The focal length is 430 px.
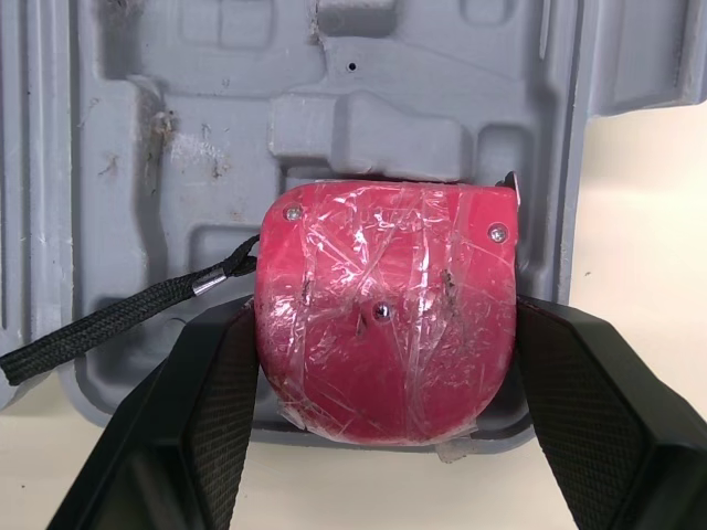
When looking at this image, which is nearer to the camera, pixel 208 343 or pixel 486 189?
pixel 208 343

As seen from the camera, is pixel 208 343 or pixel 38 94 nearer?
pixel 208 343

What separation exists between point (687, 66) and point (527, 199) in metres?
0.041

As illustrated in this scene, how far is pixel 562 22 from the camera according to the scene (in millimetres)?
100

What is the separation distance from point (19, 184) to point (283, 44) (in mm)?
72

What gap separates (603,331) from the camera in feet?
0.243

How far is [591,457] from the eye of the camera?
6.7 centimetres

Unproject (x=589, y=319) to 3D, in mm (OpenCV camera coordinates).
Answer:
(44, 9, 79)

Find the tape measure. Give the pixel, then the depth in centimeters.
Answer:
[387,315], 8.8 centimeters

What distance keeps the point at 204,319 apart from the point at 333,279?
2.6 centimetres

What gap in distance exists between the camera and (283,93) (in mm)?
107

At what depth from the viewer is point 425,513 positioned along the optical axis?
4.84 inches

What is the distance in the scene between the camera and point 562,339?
0.078m

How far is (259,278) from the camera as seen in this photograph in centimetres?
9.2

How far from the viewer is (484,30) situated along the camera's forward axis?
106mm

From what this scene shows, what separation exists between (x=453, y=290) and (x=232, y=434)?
0.167 ft

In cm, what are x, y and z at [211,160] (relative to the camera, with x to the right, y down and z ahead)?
(-3.7, -2.9, 11.2)
